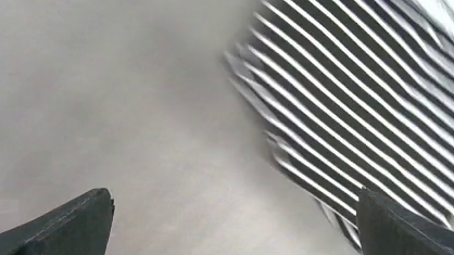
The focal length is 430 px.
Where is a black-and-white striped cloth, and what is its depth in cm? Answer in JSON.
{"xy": [368, 100], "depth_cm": 32.3}
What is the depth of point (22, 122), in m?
0.342
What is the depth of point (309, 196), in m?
0.340
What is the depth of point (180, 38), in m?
0.324
